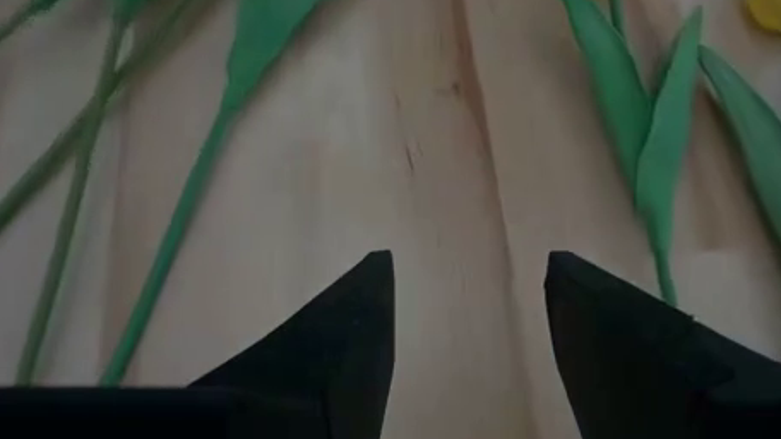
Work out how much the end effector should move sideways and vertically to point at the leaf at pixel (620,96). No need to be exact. Right 6 centimetres; up 1 centimetre.
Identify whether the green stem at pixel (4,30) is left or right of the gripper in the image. Left.
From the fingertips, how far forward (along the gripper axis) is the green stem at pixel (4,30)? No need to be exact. Roughly 13 centimetres.
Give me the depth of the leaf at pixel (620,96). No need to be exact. Roughly 21 centimetres.
